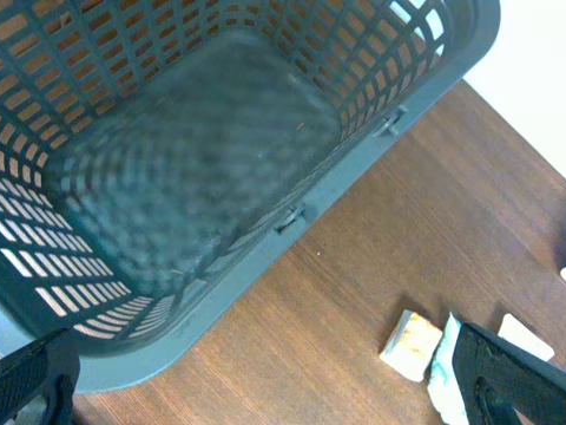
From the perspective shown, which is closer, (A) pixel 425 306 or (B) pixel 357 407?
(B) pixel 357 407

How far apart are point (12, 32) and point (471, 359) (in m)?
0.39

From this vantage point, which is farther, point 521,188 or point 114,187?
point 521,188

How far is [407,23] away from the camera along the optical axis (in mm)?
371

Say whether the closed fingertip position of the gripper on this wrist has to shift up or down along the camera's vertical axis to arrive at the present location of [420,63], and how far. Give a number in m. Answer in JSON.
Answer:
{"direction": "up", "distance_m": 0.177}

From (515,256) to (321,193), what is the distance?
1.566 ft

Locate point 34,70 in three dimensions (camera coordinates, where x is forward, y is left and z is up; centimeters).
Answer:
(34.6, 23.2, 13.3)

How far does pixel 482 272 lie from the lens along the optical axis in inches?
22.51

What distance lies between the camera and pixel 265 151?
0.51 meters

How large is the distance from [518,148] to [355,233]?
324 mm

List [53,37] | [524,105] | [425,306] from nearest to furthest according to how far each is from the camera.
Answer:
[53,37] < [425,306] < [524,105]

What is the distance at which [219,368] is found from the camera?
0.47 meters

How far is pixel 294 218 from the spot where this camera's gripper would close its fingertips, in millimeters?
142

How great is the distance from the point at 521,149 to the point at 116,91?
2.035 ft

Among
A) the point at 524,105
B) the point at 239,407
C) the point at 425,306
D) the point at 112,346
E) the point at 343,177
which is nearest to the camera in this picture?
the point at 112,346

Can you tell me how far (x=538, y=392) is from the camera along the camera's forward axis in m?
0.07

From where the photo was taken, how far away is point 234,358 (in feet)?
1.57

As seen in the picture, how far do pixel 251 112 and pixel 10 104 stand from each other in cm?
27.7

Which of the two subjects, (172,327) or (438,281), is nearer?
(172,327)

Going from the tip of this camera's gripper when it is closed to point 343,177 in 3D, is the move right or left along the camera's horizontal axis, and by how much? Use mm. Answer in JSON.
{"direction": "right", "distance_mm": 45}

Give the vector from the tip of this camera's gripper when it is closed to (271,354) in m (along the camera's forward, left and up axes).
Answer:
(0.393, 0.010, -0.148)

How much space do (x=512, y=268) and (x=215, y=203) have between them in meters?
0.45

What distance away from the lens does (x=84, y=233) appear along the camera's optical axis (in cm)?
44.8

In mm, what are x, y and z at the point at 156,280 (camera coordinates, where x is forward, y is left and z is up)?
(454, 153, -82)

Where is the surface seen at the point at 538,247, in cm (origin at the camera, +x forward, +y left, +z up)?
(60.0, -39.3, -5.4)

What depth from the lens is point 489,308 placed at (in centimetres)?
56.1

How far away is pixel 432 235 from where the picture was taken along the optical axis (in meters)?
0.57
